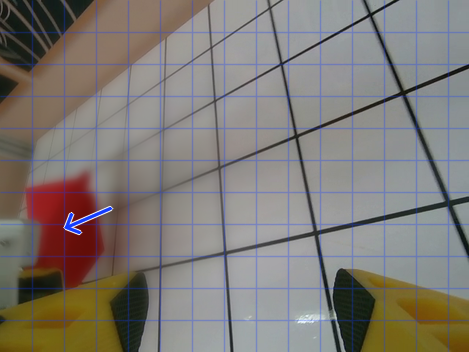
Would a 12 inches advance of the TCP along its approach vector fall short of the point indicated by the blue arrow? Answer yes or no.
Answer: No
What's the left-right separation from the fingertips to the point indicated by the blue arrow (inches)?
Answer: Left 8.3 inches
